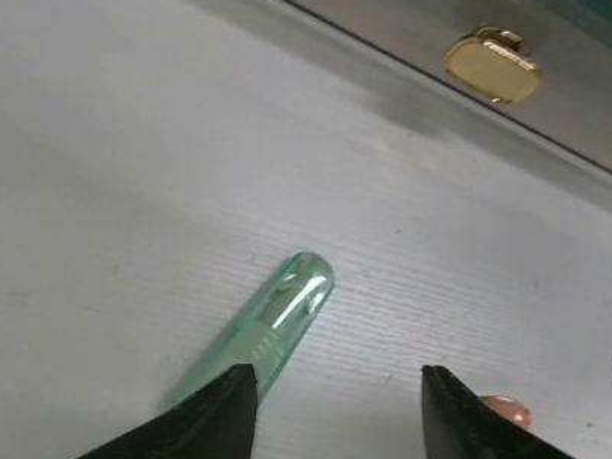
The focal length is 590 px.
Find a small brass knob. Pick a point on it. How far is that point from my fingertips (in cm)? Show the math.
Where the fingertips would meet: pixel (335, 377), depth: about 14.9 cm
Small brass knob: pixel (487, 61), depth: about 23.0 cm
Forward = object depth - fingertip depth = 23.0 - 14.9 = 8.1 cm
Right of the fingertips: about 5.6 cm
Down from the fingertips: about -11.4 cm
Straight-line distance = sqrt(forward^2 + right^2 + down^2) = sqrt(8.1^2 + 5.6^2 + (-11.4)^2) = 15.1 cm
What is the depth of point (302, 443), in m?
0.230
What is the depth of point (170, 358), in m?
0.215
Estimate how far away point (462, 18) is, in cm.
23.5
